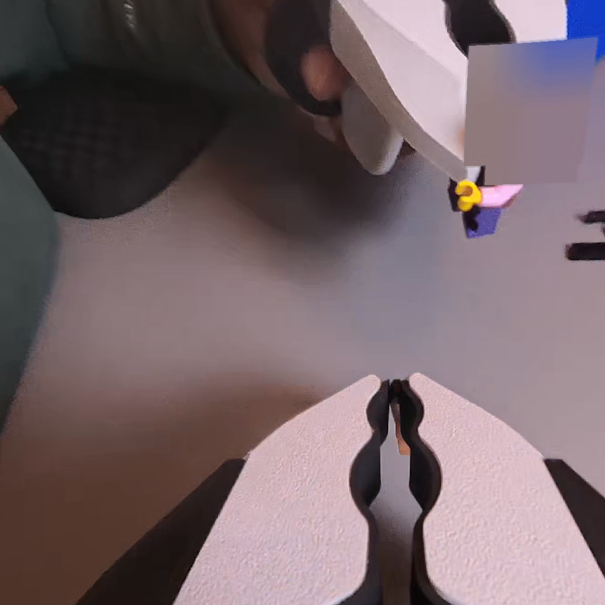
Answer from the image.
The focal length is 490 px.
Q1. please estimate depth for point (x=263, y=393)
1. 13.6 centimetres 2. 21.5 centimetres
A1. 2.

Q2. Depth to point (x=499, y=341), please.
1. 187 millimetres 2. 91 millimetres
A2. 1.

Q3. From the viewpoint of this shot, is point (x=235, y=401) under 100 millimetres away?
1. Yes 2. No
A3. 2.

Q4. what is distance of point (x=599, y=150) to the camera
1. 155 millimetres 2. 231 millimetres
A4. 2.

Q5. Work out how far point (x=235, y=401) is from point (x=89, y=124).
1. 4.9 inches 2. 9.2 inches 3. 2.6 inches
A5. 2.

